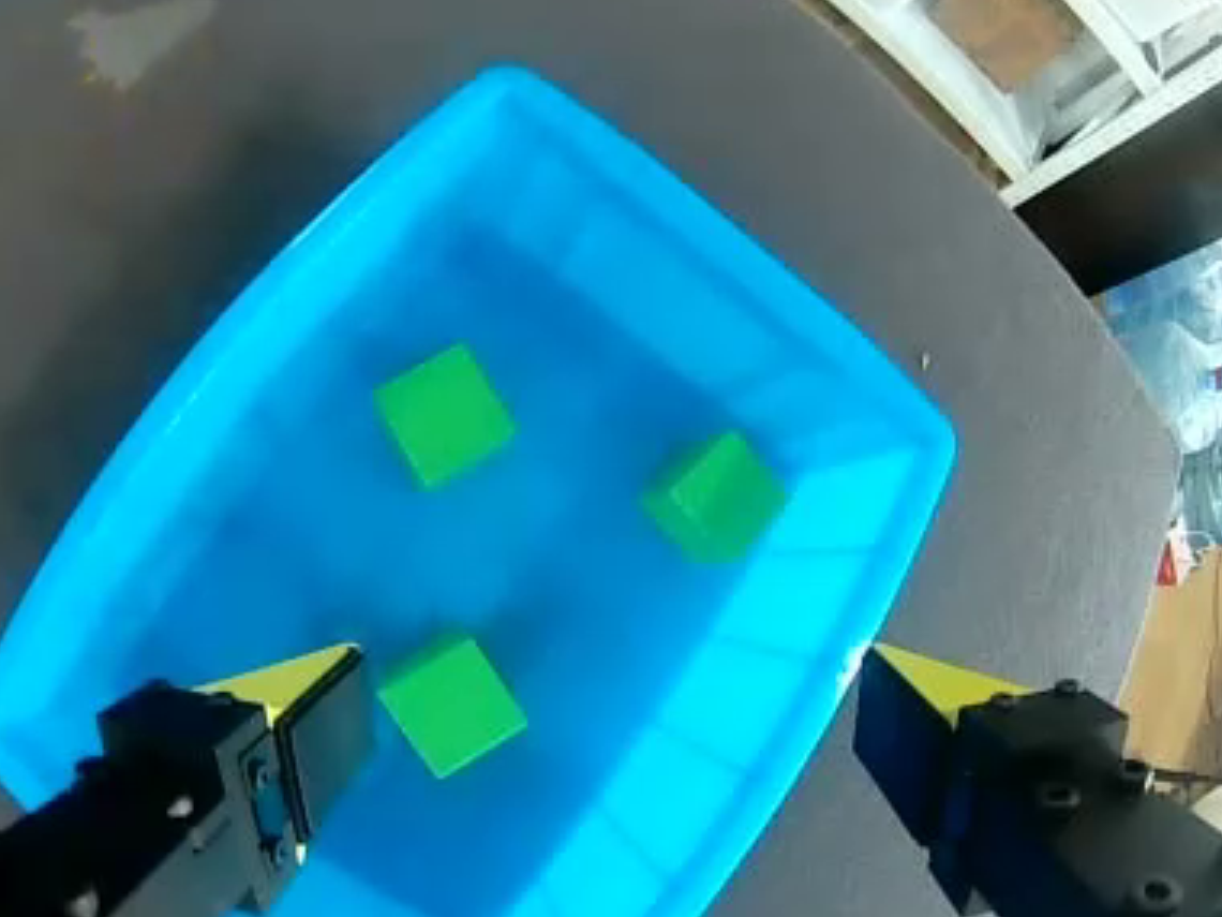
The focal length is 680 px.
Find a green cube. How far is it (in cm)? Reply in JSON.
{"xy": [442, 410], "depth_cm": 17.3}
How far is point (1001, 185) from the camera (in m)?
1.367
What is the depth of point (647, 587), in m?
0.210
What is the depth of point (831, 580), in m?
0.177
